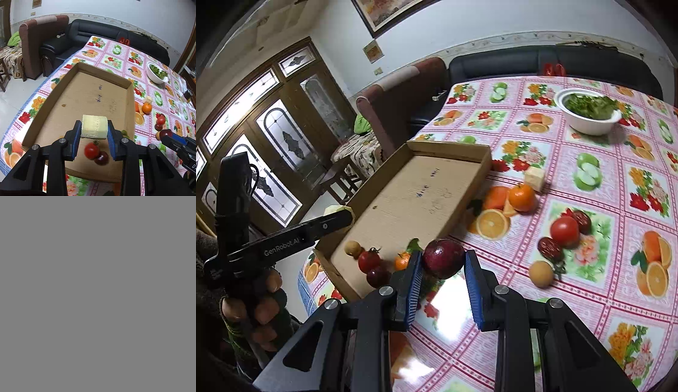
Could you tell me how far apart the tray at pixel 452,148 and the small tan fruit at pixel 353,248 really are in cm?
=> 24.7
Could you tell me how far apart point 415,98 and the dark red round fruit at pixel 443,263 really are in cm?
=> 160.1
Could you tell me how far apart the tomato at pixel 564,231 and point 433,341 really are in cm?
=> 18.2
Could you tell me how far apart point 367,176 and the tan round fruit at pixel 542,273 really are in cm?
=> 216.2
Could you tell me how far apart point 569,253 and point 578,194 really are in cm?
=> 9.2
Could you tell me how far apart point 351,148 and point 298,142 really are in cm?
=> 112.1
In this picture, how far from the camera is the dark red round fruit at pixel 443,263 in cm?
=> 11.3
